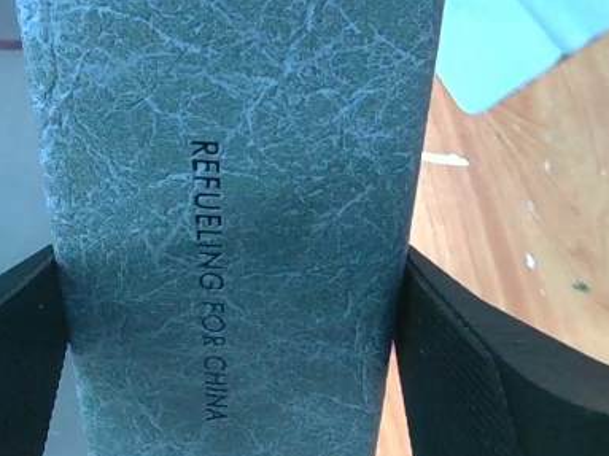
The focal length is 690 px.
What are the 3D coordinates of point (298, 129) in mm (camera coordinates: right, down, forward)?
(-1, -15, 106)

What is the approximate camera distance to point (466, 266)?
35.6cm

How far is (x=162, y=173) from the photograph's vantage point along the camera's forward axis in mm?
110

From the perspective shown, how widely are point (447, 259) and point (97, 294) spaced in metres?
0.263

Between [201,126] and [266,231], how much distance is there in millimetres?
22

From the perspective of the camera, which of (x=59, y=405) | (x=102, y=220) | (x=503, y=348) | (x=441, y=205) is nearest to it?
(x=503, y=348)

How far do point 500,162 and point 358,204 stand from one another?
256 millimetres

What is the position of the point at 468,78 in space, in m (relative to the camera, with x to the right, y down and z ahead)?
(0.086, -0.079, 0.362)

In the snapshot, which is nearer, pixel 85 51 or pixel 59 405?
pixel 85 51

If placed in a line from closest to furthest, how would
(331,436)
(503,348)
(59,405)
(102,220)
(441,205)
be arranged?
(503,348), (102,220), (331,436), (441,205), (59,405)

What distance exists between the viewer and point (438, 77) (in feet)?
1.220

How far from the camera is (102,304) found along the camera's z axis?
0.124m

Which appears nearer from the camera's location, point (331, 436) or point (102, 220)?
point (102, 220)

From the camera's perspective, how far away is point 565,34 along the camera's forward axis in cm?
33.9

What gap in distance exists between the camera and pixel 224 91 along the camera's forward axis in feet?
0.336

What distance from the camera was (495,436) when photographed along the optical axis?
0.288 feet

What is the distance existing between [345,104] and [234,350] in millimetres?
52

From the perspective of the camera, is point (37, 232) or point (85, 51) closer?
point (85, 51)

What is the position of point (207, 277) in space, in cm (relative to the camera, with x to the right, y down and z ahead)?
(-1.7, 0.8, 12.0)

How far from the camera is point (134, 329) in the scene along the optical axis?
12.6cm

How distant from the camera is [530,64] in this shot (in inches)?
13.64

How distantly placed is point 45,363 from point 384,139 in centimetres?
7.4

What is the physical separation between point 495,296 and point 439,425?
245mm
